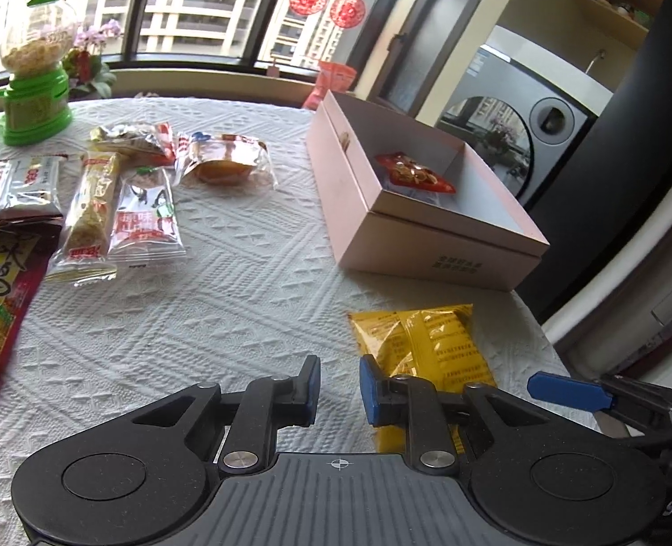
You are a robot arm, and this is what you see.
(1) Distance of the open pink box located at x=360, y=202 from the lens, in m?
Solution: 0.217 meters
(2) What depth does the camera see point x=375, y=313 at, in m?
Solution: 0.205 meters
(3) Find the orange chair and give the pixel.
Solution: not in view
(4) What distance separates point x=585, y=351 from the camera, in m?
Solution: 1.078 meters
